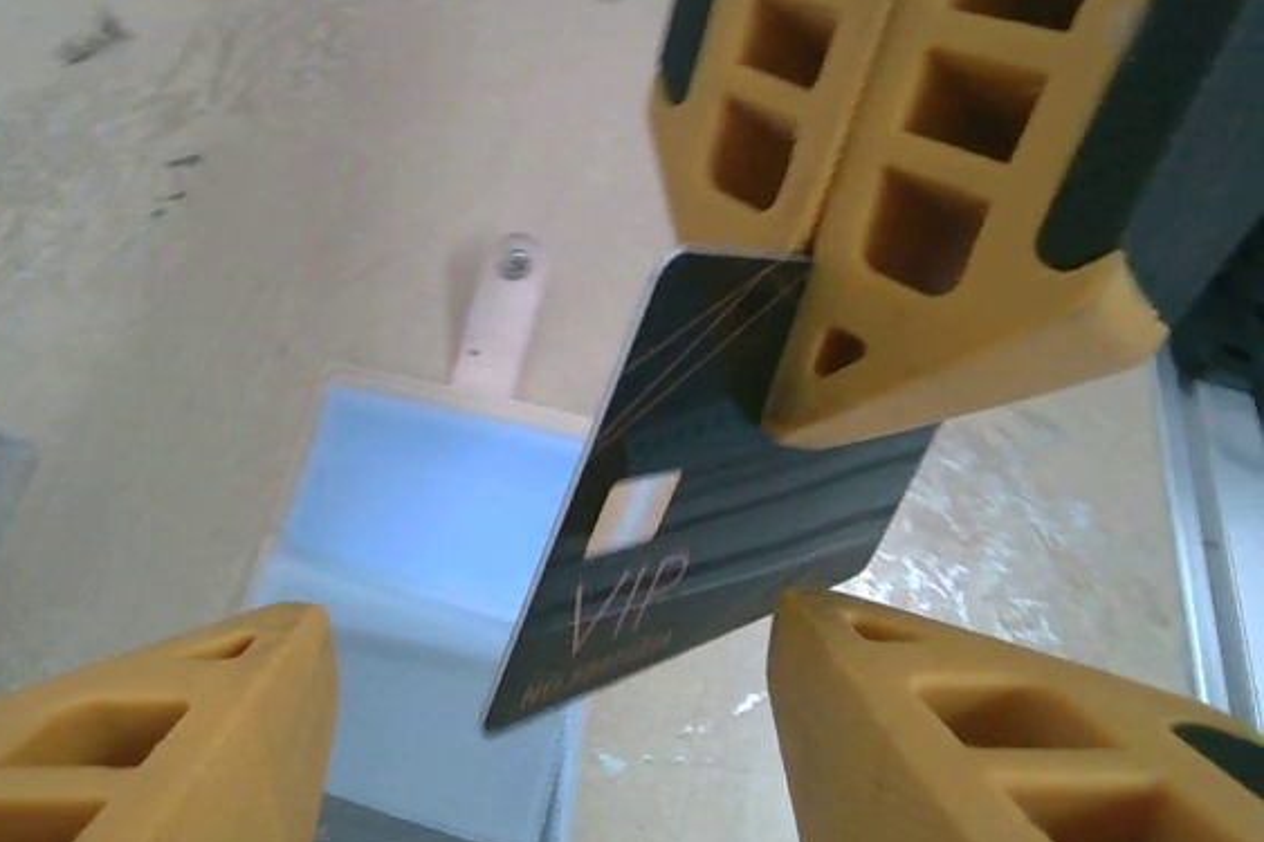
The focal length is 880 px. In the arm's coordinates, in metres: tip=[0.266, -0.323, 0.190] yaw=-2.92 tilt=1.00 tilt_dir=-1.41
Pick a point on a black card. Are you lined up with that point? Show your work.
Black card: at (726, 497)
Spot straight below the gripper: (544, 630)
Gap right in the picture ≈ 0.020 m
Gap up in the picture ≈ 0.015 m
Picture right, in the arm's axes = (cos(yaw), sin(yaw)) = (cos(-2.92), sin(-2.92)) = (-0.976, -0.220)
Picture up, in the arm's axes = (-sin(yaw), cos(yaw)) = (0.220, -0.976)
Move = gap right × picture right + gap up × picture up = 0.020 × (-0.976, -0.220) + 0.015 × (0.220, -0.976) = (-0.016, -0.019) m
Target = tip + move = (0.266, -0.323) + (-0.016, -0.019) = (0.250, -0.342) m
Distance to move = √((-0.016)² + (-0.019)²) = 0.025 m
Lined up (within 0.02 m)? 0.025 ≥ 0.02, so no
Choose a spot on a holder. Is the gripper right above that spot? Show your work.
Holder: at (400, 486)
Spot straight below the gripper: (544, 630)
Gap right in the picture ≈ -0.028 m
Gap up in the picture ≈ 0.075 m
Picture right, in the arm's axes = (cos(yaw), sin(yaw)) = (cos(-2.92), sin(-2.92)) = (-0.976, -0.220)
Picture up, in the arm's axes = (-sin(yaw), cos(yaw)) = (0.220, -0.976)
Move = gap right × picture right + gap up × picture up = -0.028 × (-0.976, -0.220) + 0.075 × (0.220, -0.976) = (0.044, -0.067) m
Target = tip + move = (0.266, -0.323) + (0.044, -0.067) = (0.310, -0.390) m
Distance to move = √(0.044² + (-0.067)²) = 0.080 m
Lined up (within 0.02 m)? 0.080 ≥ 0.02, so no
